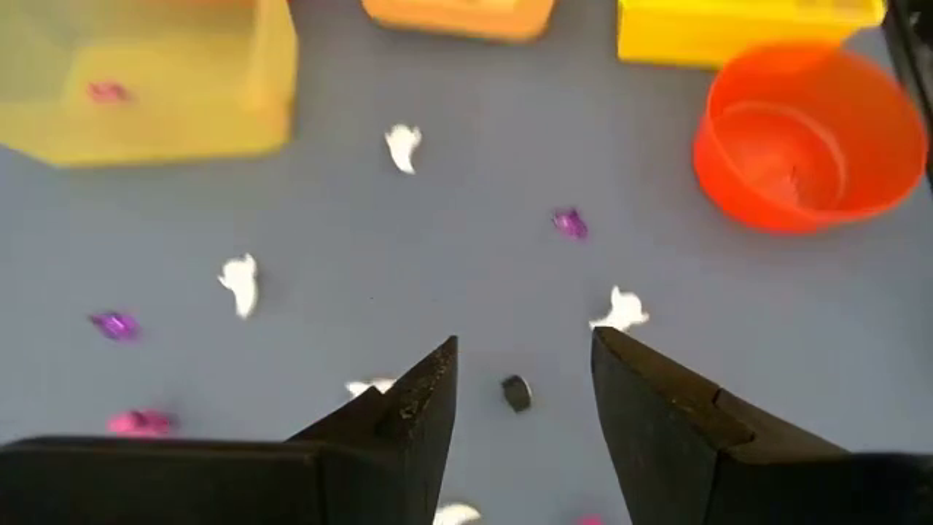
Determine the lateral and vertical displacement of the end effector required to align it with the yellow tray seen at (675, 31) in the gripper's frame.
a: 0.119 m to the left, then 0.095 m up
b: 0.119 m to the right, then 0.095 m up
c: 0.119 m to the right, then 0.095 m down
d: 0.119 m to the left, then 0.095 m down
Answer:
b
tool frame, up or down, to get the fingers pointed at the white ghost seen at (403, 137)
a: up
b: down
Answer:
a
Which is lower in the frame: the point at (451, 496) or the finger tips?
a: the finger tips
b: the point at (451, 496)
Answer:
b
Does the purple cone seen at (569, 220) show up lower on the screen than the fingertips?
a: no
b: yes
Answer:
a
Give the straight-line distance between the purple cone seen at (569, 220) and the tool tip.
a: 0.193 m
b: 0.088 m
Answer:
a
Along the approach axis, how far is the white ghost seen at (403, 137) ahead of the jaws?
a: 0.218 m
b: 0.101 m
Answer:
a
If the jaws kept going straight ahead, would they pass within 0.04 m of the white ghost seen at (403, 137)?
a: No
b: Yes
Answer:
a
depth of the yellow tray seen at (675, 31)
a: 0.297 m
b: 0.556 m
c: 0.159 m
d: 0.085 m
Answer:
a
